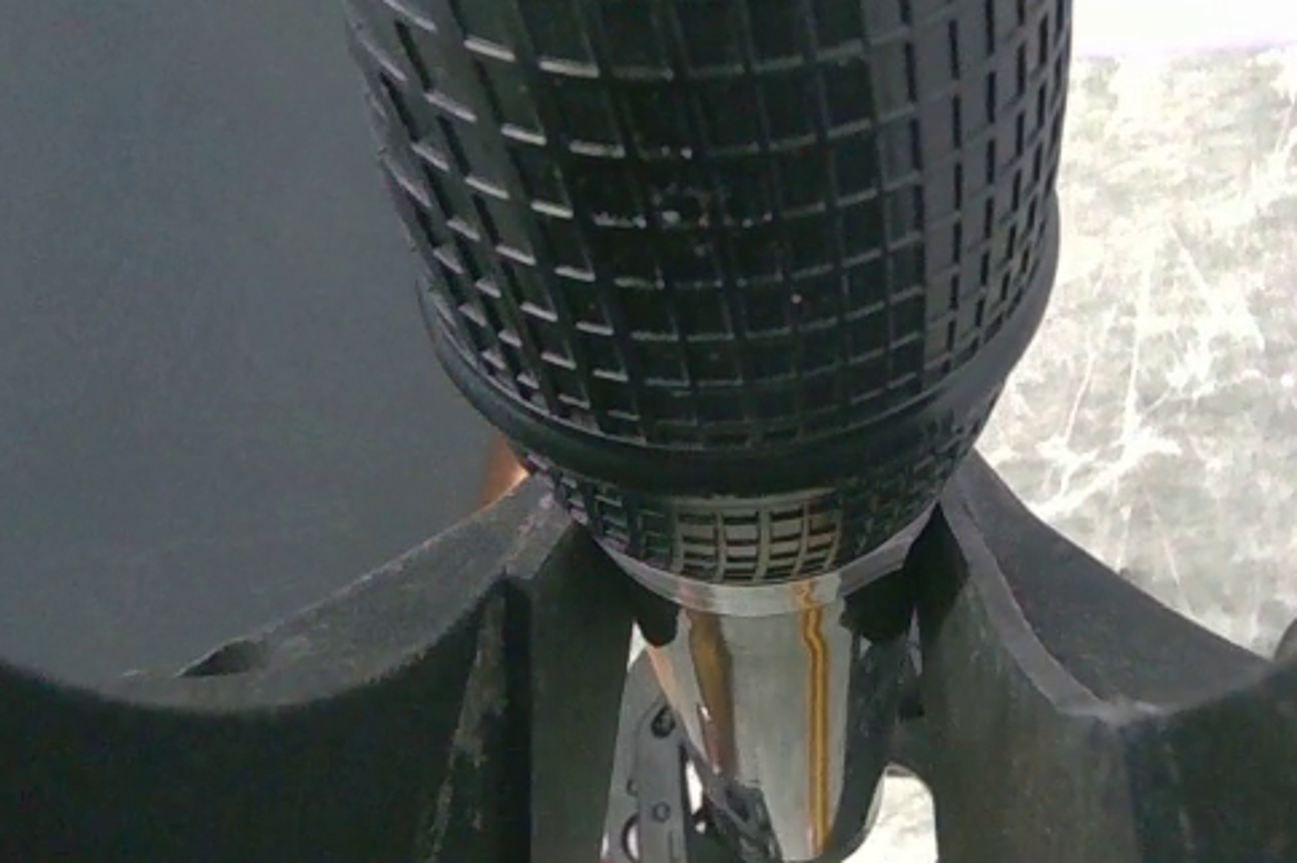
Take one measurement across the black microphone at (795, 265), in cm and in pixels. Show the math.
True size ≈ 4.5 cm
Edge pixels: (422, 265), (1057, 265)
Apparent size = 1057 - 422 = 635 px
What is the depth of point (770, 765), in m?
0.134
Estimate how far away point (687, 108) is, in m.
0.061
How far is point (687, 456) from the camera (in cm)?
8.1
